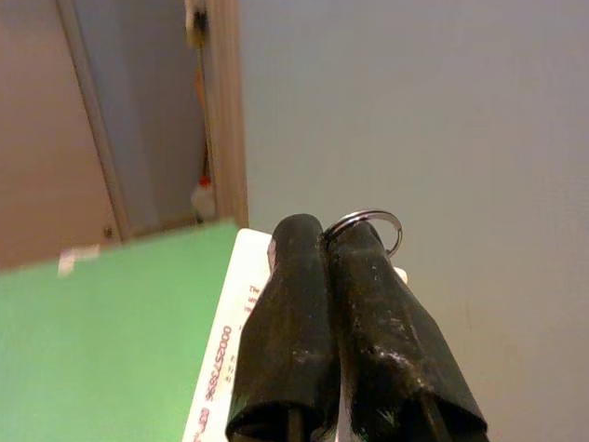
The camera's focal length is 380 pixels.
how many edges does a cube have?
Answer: twelve edges
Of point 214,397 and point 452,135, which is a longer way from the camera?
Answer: Point 452,135
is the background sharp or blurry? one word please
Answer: blurry
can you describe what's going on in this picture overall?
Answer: two dark gripper fingers reach up from the bottom, with a metal ring at their tips and a white card with printed digits behind them. there's a green surface on the left and a plain greyish wall on the right. a brownish door or panel and a wooden frame show in the background.
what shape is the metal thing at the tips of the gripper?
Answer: it's a thin round ring.
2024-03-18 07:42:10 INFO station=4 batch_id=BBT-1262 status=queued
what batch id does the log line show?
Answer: the batch id is BBT-1262.
